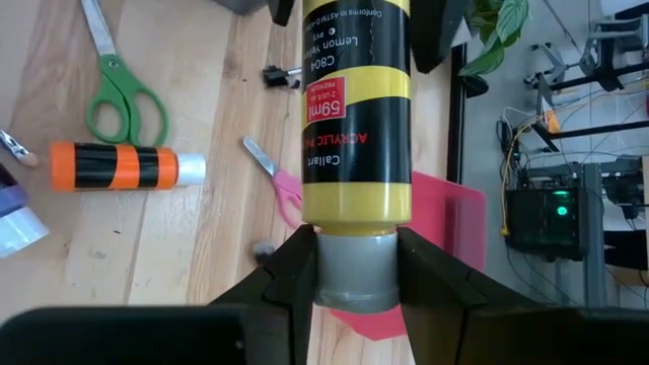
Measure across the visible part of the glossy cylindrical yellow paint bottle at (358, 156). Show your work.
Real size ≈ 3.1 cm
Endpoints: (302, 156), (410, 156)
Size in the image = 410 - 302 = 108 px
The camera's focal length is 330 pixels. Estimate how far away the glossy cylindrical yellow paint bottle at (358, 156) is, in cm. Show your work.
Distance from the camera = focal length · real size / size in the image = 330 · 3.1 / 108 = 9.5 cm
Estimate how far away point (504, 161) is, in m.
2.87
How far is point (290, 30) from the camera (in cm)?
37.0
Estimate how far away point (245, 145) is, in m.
0.32
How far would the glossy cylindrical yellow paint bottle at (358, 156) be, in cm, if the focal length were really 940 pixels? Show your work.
Distance from the camera = focal length · real size / size in the image = 940 · 3.1 / 108 = 27.0 cm
